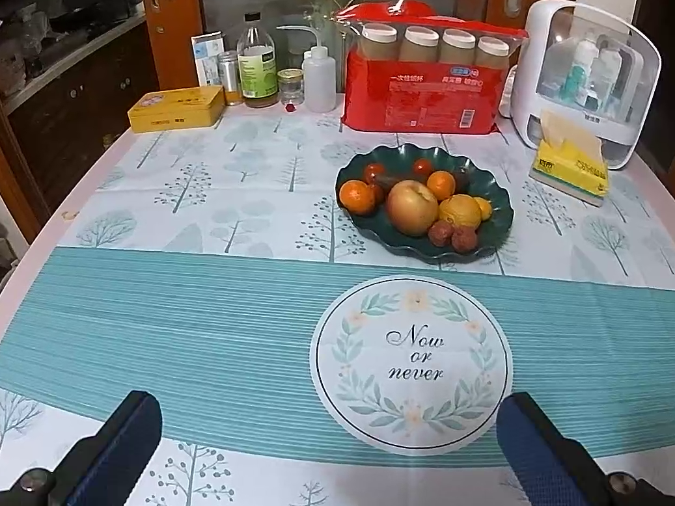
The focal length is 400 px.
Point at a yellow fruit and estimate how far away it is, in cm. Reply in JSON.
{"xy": [459, 210], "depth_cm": 45.4}
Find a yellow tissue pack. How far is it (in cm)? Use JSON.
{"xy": [571, 162], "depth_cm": 53.0}
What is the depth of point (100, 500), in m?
0.070
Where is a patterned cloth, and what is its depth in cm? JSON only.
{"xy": [196, 335], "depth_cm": 39.5}
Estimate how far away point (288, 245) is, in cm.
48.0
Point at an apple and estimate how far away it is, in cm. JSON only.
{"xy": [411, 208], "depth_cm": 44.5}
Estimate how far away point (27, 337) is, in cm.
38.7
